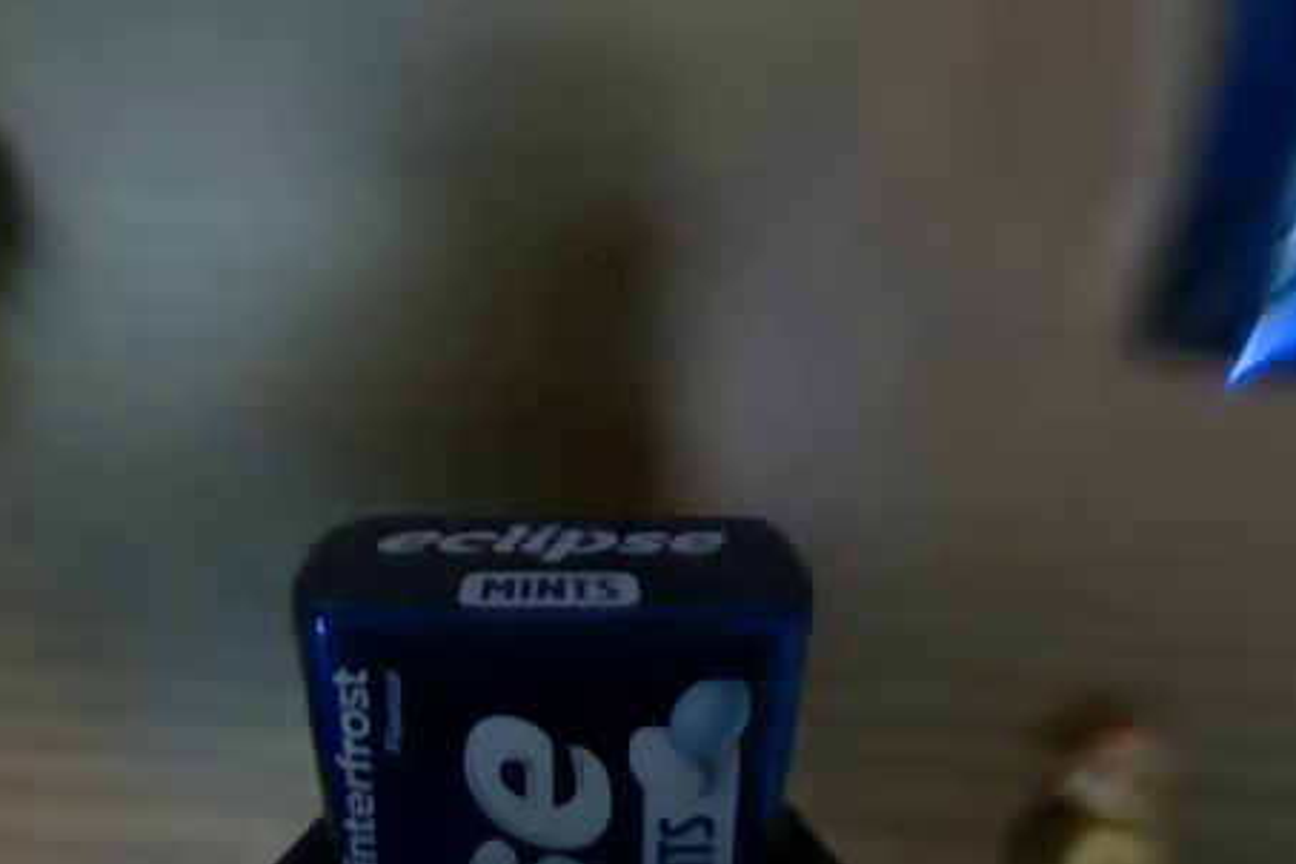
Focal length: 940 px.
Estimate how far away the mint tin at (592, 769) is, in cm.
6.6
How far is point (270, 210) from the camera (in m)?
0.119
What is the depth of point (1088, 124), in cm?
12.3
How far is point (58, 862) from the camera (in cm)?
14.5
